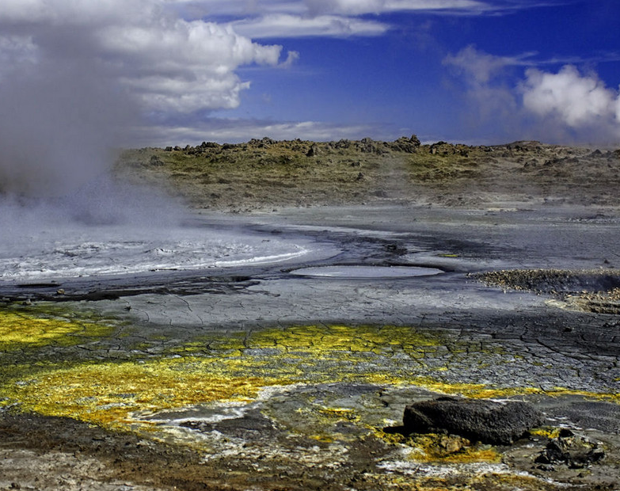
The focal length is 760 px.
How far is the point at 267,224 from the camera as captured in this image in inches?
950

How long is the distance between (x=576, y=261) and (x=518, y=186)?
27455 millimetres

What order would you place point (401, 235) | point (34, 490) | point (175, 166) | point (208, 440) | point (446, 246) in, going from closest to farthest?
point (34, 490) → point (208, 440) → point (446, 246) → point (401, 235) → point (175, 166)

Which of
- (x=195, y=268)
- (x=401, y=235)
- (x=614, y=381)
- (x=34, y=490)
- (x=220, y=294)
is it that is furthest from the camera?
(x=401, y=235)

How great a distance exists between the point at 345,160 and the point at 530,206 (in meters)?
18.6

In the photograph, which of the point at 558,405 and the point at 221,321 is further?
the point at 221,321

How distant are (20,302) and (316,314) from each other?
3.89 metres

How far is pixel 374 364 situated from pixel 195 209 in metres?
27.7

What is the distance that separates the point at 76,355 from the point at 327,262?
24.3 feet

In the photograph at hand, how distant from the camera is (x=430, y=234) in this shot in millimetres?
19329

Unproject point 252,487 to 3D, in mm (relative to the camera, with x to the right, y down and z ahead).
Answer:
(-291, 1223, 3864)

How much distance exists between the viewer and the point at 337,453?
14.4 ft

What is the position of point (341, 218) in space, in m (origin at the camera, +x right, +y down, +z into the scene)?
(1.13, -0.97, 26.84)

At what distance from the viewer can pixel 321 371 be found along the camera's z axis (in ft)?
20.8

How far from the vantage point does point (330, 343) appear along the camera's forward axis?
745 centimetres

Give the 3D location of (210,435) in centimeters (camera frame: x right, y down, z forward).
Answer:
(-61, 117, 471)

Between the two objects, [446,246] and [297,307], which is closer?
[297,307]

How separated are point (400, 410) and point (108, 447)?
1949 mm

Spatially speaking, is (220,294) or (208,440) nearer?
(208,440)

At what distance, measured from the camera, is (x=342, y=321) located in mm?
8558

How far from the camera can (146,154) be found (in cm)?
5192

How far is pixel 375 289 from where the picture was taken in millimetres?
10663

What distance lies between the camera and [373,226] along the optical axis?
882 inches
